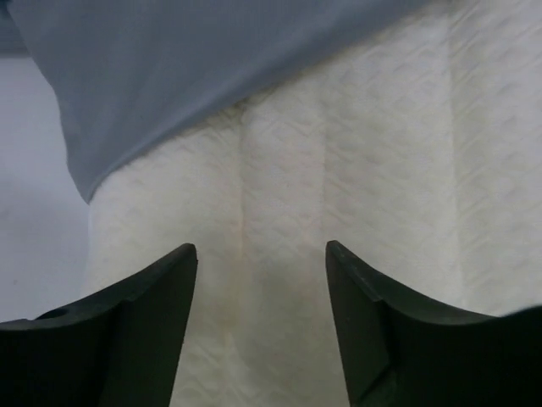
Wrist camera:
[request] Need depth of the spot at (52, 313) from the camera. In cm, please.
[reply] 7.5 centimetres
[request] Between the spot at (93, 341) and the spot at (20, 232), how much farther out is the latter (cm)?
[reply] 21.0 centimetres
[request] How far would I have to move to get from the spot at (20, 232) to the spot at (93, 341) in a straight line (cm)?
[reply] 27.4 centimetres
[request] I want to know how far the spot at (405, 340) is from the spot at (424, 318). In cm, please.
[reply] 0.6 centimetres
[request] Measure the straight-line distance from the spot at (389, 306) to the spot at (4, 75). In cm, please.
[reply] 38.5 centimetres
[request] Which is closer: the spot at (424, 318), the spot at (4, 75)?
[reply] The spot at (424, 318)
